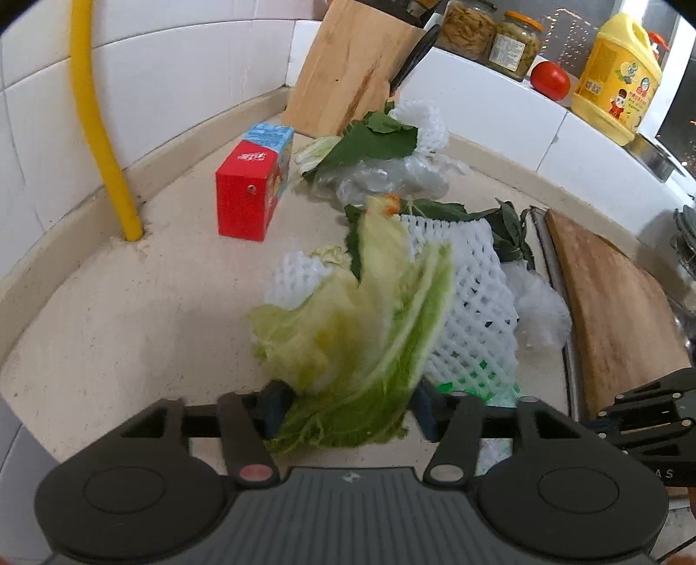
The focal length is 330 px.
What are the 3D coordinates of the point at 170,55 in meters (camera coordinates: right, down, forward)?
(-0.180, -0.242, 0.217)

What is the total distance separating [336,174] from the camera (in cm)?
27.9

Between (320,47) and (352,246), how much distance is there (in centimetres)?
29.2

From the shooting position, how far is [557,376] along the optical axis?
0.779 feet

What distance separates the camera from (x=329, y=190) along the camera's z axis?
0.978 feet

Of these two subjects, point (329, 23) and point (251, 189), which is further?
point (329, 23)

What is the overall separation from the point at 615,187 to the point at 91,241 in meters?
0.744

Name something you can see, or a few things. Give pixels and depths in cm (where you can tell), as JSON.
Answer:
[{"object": "yellow bottle", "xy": [617, 78]}, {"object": "tomato", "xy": [550, 80], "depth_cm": 35.8}, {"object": "cabbage leaf", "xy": [360, 330]}]

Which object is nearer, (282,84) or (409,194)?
(409,194)

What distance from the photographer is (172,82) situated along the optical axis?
0.802 ft

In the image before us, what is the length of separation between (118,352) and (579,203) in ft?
2.156

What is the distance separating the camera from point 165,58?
0.214m

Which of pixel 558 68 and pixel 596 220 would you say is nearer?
pixel 558 68

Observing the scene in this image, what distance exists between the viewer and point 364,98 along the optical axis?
0.361 meters

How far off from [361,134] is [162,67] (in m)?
0.219

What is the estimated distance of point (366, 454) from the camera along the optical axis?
176 mm

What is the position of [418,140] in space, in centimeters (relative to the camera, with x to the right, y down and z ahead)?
(7.2, -16.5, 30.6)

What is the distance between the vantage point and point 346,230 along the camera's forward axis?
30.2 cm
